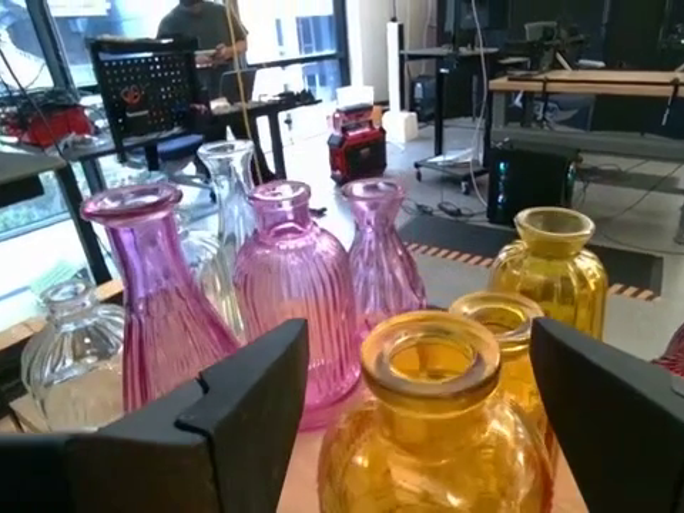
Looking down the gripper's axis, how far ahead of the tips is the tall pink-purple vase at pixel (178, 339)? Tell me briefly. It's 7 cm.
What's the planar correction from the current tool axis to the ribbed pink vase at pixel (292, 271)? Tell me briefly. Move the gripper 6 cm left and 3 cm down.
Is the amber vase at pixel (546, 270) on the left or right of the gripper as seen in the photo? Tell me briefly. Right for the amber vase at pixel (546, 270).
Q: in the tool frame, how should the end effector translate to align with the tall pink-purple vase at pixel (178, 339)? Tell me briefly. Approximately 9 cm left and 4 cm down.
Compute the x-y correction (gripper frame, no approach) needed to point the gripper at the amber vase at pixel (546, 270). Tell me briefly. It's 6 cm right and 2 cm down.
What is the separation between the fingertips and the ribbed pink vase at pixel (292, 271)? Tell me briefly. 13 cm, roughly.
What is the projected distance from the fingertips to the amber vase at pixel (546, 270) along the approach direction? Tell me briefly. Estimated 10 cm.
